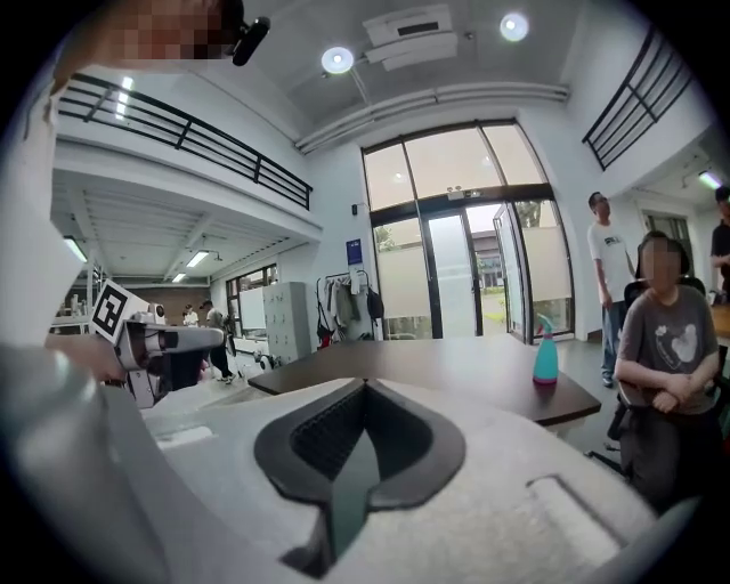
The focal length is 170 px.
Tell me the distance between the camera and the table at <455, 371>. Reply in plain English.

The depth is 1.9 ft.

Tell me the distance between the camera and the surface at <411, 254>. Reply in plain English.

The depth is 9.6 ft.

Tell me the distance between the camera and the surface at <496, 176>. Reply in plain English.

The depth is 7.3 ft.

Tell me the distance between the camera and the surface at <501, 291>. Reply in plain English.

The depth is 8.8 ft.

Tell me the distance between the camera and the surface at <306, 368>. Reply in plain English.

The depth is 2.5 ft.

